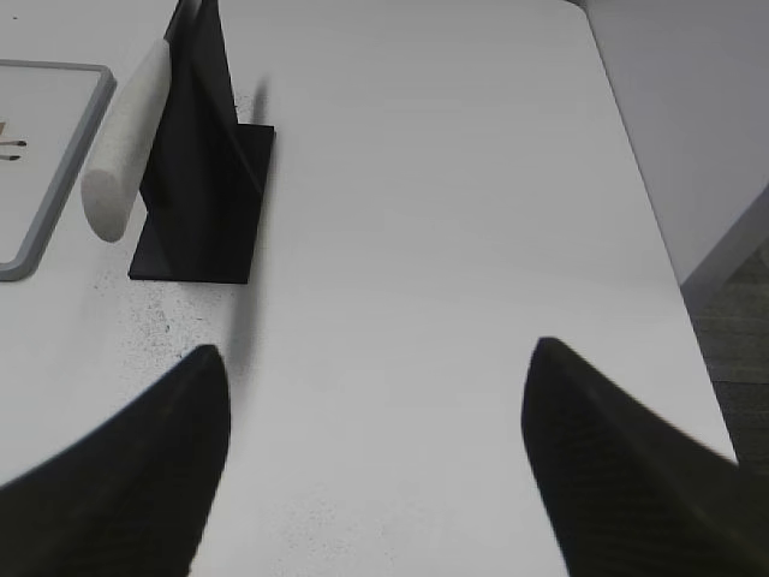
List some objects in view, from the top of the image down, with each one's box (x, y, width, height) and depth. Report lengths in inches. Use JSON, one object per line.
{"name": "black metal bookend", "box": [129, 0, 146, 284], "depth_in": 14.9}
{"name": "white cylinder", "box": [82, 40, 90, 202], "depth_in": 10.0}
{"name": "gray tray", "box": [0, 60, 117, 221], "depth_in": 18.9}

